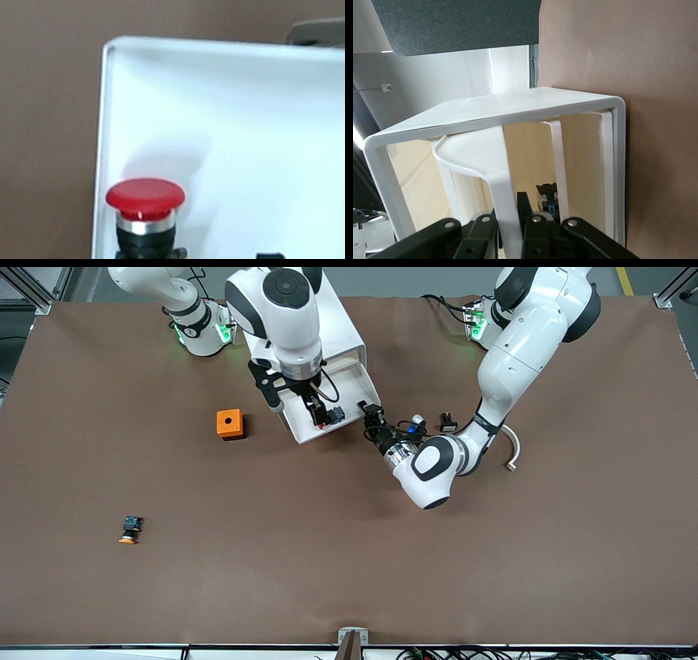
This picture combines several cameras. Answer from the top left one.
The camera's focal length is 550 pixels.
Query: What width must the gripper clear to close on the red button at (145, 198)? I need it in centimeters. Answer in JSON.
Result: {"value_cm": 3.5}
